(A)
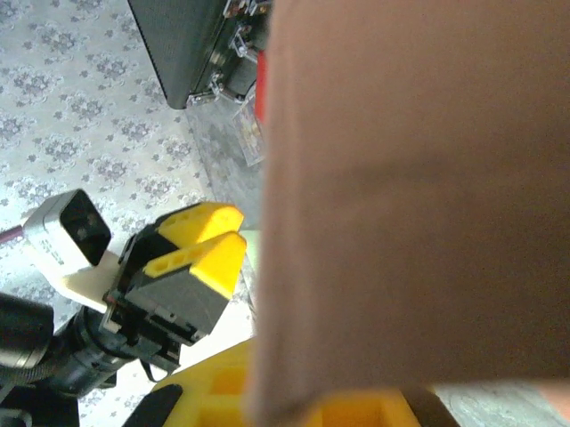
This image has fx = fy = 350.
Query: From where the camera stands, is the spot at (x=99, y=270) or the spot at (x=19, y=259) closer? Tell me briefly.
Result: That's the spot at (x=99, y=270).
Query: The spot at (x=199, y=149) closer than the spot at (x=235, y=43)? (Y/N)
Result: N
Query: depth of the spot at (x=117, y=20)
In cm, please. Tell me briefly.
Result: Maybe 62.6 cm.
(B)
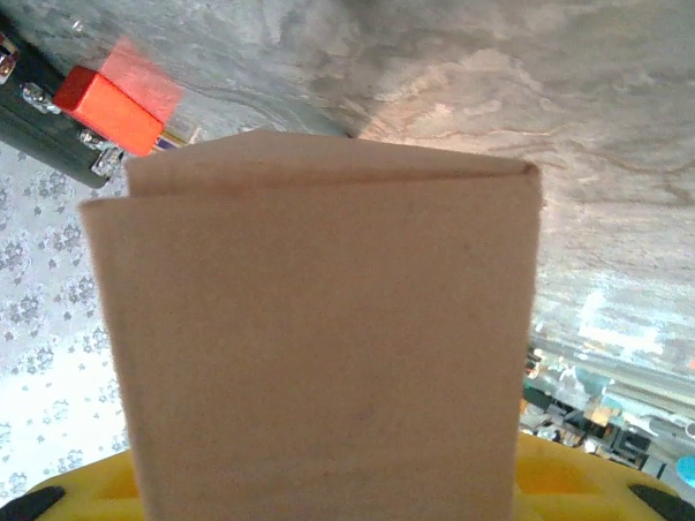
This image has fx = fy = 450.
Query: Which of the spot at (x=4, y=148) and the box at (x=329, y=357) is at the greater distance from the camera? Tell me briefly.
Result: The spot at (x=4, y=148), it's more distant.
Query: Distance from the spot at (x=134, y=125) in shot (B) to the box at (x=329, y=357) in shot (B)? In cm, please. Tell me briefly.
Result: approx 32.0 cm
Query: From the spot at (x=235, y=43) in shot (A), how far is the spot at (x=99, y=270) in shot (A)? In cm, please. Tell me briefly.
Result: approx 20.1 cm
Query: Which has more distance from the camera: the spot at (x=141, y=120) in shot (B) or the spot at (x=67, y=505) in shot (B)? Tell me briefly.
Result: I think the spot at (x=141, y=120) in shot (B).
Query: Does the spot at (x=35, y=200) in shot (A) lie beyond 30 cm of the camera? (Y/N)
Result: Y
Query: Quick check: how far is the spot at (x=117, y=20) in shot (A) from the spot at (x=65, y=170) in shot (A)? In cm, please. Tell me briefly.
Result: I get 28.7 cm.
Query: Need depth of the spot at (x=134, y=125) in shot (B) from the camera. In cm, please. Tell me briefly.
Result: Its depth is about 31.4 cm.
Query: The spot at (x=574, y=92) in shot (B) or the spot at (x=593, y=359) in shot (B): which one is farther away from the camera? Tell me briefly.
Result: The farther one is the spot at (x=593, y=359) in shot (B).
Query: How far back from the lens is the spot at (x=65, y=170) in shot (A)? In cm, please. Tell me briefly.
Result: Estimated at 62.0 cm.
